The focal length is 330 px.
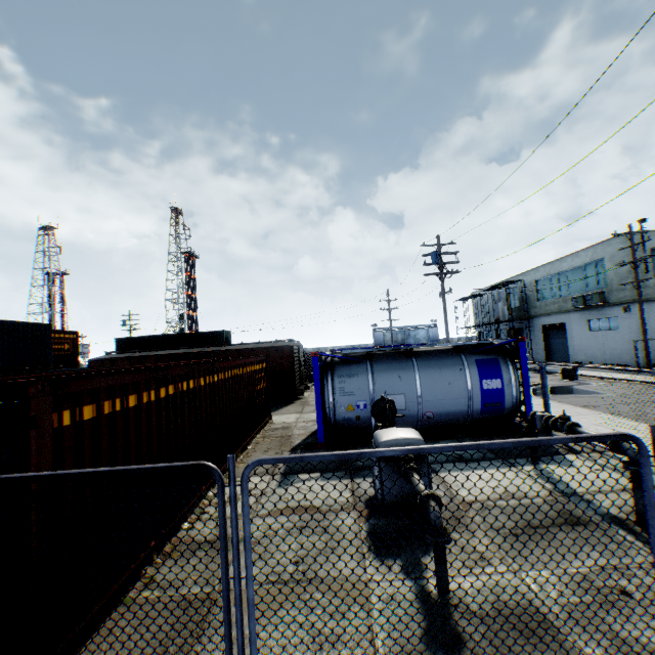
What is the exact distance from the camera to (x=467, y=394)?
10.5 metres

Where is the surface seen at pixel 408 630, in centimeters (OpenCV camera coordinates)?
(88, 329, 355)

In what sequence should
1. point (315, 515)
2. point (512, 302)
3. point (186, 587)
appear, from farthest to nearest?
point (512, 302)
point (315, 515)
point (186, 587)

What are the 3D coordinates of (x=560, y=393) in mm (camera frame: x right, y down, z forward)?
(12508, 3546, 17594)

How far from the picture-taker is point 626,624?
344 centimetres

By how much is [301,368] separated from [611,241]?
25.7 metres

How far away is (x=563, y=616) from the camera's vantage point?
3590 mm

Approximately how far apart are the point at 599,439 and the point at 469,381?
799 cm

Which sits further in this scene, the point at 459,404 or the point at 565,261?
the point at 565,261

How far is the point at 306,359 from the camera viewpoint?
1264 inches

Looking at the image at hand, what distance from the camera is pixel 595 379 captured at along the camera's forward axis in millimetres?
21609

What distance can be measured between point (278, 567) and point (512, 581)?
3.12 metres

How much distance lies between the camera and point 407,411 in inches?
416

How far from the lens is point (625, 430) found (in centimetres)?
989

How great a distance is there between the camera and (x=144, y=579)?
467 centimetres

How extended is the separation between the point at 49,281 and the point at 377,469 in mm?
97044

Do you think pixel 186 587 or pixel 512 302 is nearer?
pixel 186 587

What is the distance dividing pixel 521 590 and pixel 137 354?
2247cm

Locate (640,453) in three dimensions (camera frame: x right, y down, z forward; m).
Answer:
(2.76, 1.12, 2.89)

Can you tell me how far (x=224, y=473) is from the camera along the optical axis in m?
8.63

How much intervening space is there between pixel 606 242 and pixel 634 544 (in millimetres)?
28921

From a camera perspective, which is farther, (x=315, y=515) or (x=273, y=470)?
(x=273, y=470)

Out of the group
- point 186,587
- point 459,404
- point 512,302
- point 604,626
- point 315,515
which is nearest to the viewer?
point 604,626
